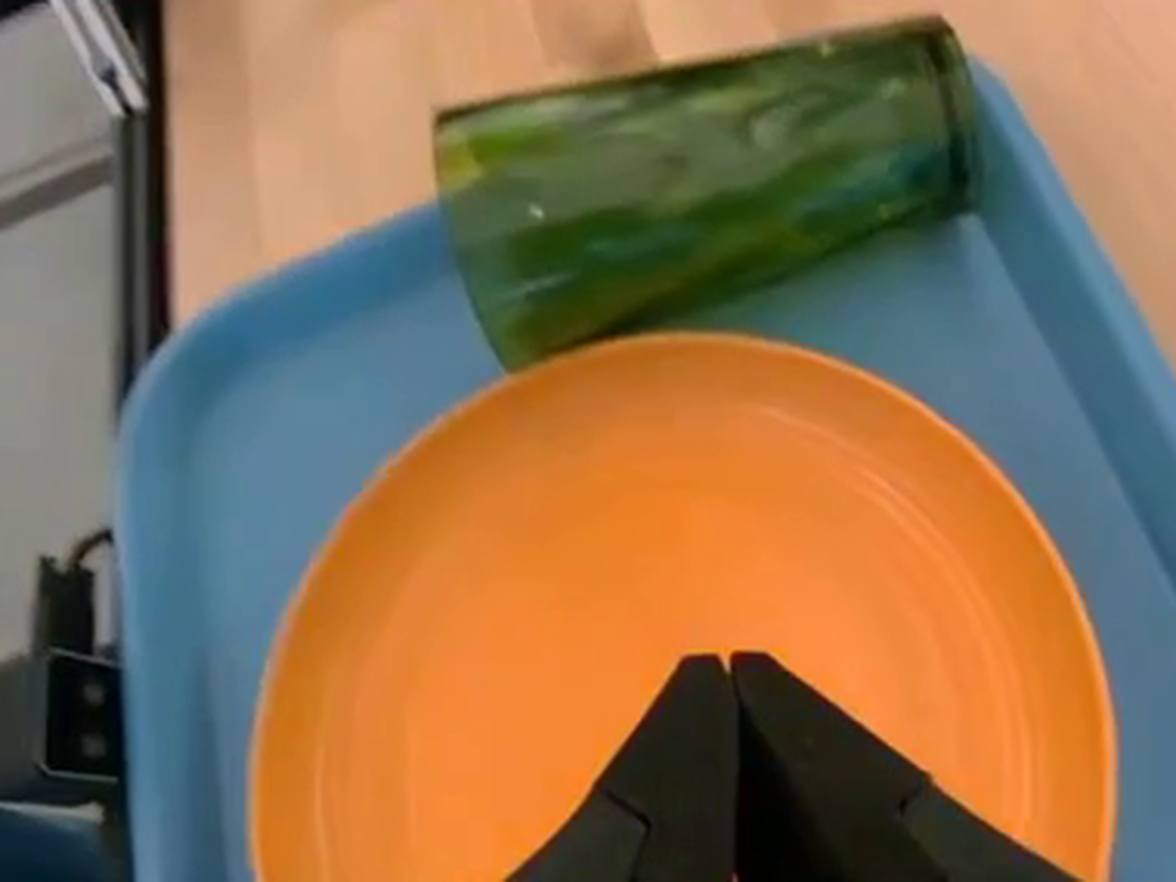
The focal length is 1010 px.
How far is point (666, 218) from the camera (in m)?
0.315
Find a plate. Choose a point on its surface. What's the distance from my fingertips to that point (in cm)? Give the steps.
Where the fingertips would meet: pixel (735, 709), depth: about 10.9 cm
Plate: pixel (685, 493), depth: about 33.3 cm
Ahead = object depth - fingertip depth = 33.3 - 10.9 = 22.4 cm
Right of the fingertips: about 0.5 cm
Down from the fingertips: about -3.3 cm
Distance = sqrt(ahead^2 + right^2 + down^2) = sqrt(22.4^2 + 0.5^2 + (-3.3)^2) = 22.6 cm
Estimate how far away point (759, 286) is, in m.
0.343
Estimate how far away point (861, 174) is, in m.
0.311
